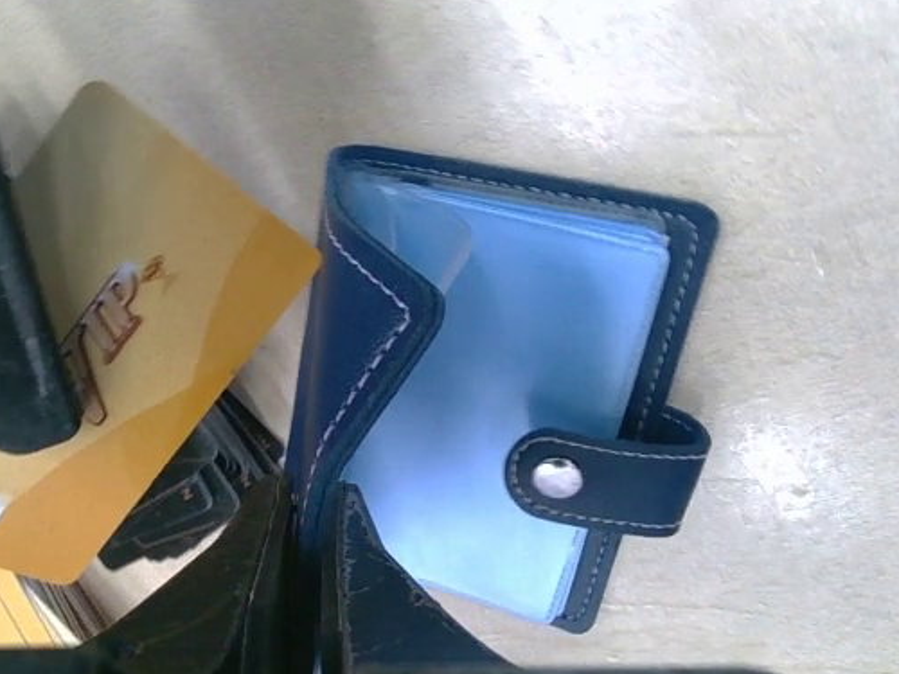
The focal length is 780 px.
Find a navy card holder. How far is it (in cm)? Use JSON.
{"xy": [507, 283], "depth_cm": 16.4}
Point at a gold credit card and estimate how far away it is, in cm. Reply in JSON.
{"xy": [175, 268], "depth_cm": 13.4}
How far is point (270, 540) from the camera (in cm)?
10.8
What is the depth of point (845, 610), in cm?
16.3
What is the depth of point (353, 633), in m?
0.077
